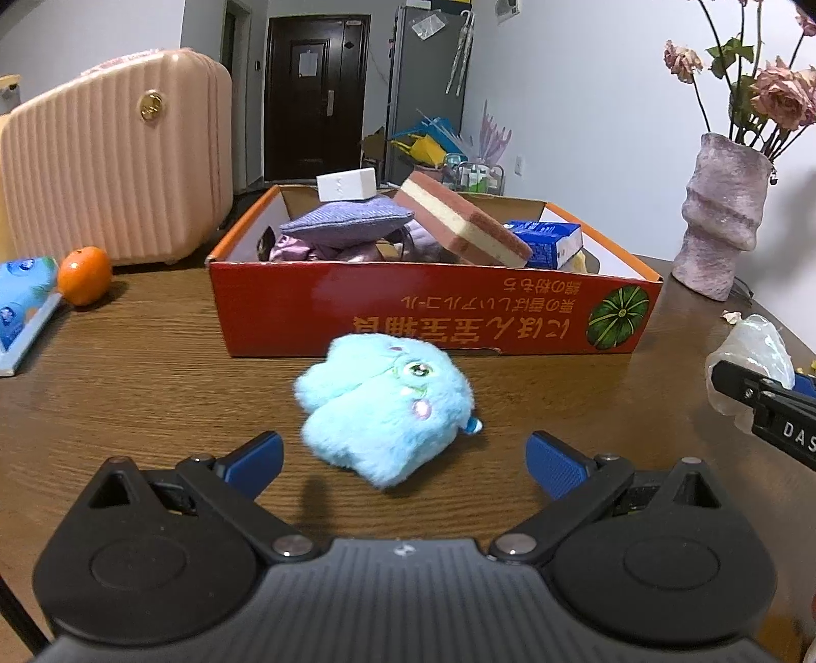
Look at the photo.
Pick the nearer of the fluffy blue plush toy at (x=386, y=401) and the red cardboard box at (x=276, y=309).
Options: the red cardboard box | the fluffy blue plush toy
the fluffy blue plush toy
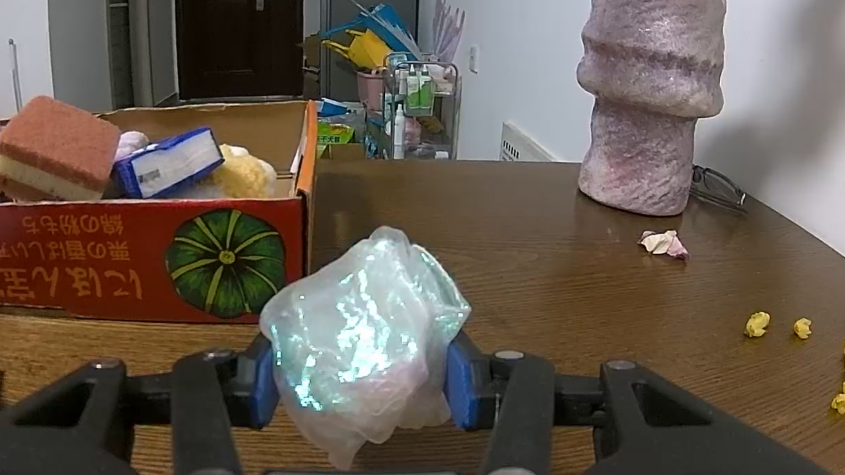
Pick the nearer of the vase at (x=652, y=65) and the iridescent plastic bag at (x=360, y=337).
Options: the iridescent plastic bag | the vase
the iridescent plastic bag
